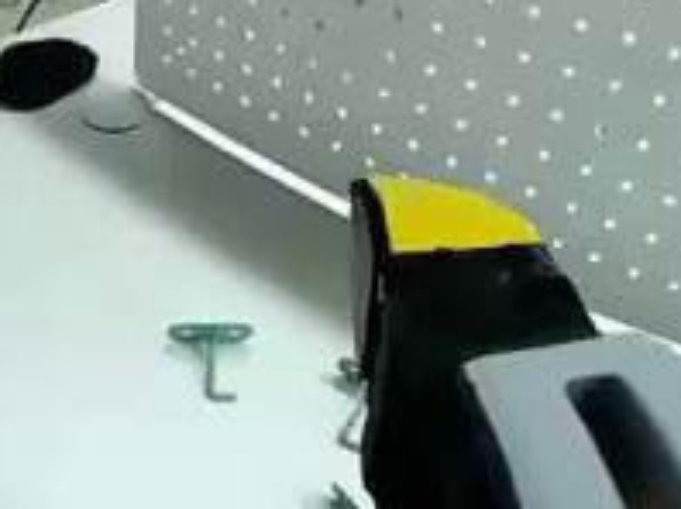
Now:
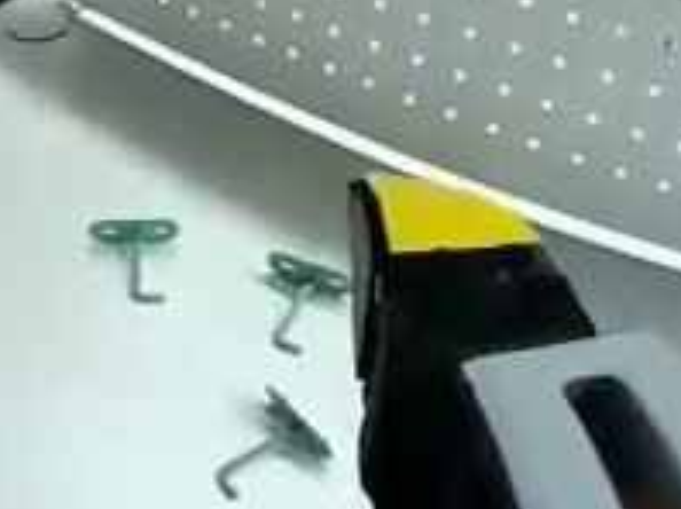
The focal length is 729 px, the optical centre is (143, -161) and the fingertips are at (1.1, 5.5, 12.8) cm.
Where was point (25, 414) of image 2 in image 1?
[85, 486]
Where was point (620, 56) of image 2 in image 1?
[655, 125]
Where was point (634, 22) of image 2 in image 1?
[672, 94]
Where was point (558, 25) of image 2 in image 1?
[599, 94]
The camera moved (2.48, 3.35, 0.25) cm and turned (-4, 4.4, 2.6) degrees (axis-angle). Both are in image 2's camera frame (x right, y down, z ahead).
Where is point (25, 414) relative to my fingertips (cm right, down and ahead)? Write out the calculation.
Match in image 1: (85, 486)
Lens distortion: too large to triangulate
Estimated depth ≈ 22.9 cm
Right of the camera ≈ -4.9 cm
Down from the camera ≈ 23.8 cm
Offset = (right, down, depth) - fingertips = (-4.9, 23.8, 22.9) - (1.1, 5.5, 12.8) = (-6.0, 18.3, 10.1) cm
Would the fingertips close on that exact spot? no
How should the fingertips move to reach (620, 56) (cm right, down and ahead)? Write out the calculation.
Match in image 1: (655, 125)
Lens distortion: too large to triangulate
Estimated depth ≈ 27.5 cm
Right of the camera ≈ 22.2 cm
Down from the camera ≈ 10.1 cm
Offset = (right, down, depth) - fingertips = (22.2, 10.1, 27.5) - (1.1, 5.5, 12.8) = (21.1, 4.6, 14.7) cm
Would the fingertips close on that exact spot? no
